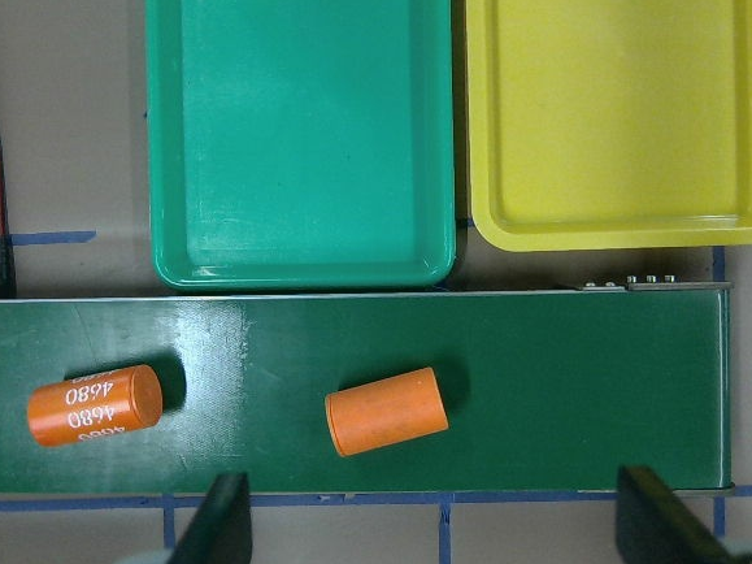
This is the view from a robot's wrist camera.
* **true width of the orange cylinder located at x=120, y=400:** 4.5cm
* **the orange cylinder located at x=120, y=400 overall length:** 9.6cm
* **sensor-to-orange cylinder located at x=120, y=400 distance:** 43.6cm
